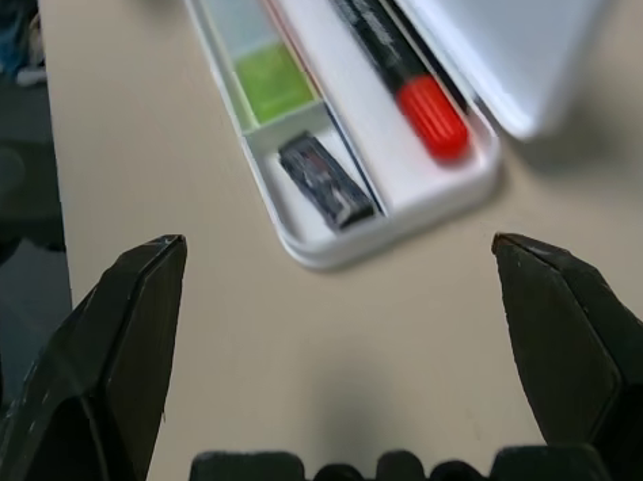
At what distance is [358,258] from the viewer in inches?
7.71

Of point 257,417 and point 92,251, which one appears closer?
point 257,417

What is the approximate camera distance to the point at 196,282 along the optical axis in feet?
0.664

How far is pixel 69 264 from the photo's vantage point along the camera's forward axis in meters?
0.217

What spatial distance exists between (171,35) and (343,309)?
0.565ft

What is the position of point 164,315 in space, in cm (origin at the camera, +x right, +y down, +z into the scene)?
(-3.1, 1.5, 10.6)

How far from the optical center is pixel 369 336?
182mm

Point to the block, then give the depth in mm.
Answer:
[328, 180], 199 mm

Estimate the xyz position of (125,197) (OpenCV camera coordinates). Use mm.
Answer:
(-85, -19, 227)

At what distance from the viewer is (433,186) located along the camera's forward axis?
7.91 inches

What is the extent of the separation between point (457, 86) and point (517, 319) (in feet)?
0.392

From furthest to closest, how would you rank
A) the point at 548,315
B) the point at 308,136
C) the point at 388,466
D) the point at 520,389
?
1. the point at 308,136
2. the point at 520,389
3. the point at 548,315
4. the point at 388,466

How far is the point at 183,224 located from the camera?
215mm

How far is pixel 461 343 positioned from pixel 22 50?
1.381m

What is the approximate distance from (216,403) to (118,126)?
13.9cm

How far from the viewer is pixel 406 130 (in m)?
0.213

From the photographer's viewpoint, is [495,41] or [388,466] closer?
[388,466]

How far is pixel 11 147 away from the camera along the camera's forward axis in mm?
434
